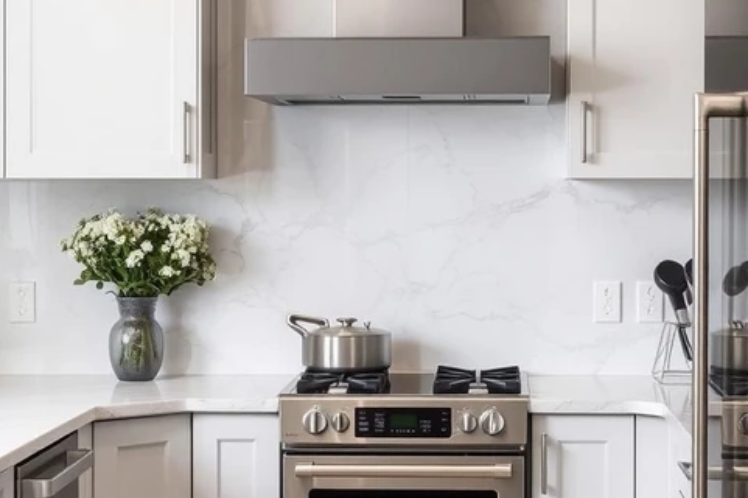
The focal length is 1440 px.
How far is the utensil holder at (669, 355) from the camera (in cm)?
382.0
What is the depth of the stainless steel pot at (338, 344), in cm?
364.3
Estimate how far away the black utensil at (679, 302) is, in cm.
368.2
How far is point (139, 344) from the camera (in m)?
3.78
